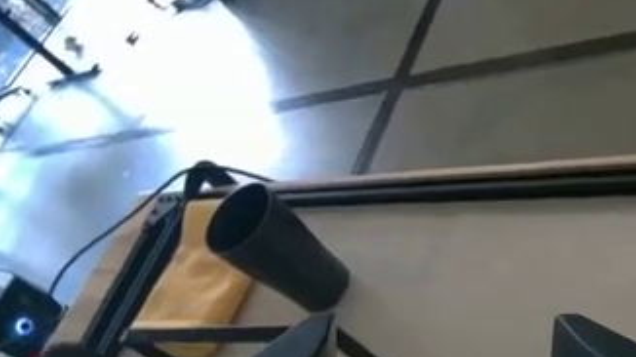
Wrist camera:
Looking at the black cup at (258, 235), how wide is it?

6.5 cm.

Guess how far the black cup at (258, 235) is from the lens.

53.8 cm.

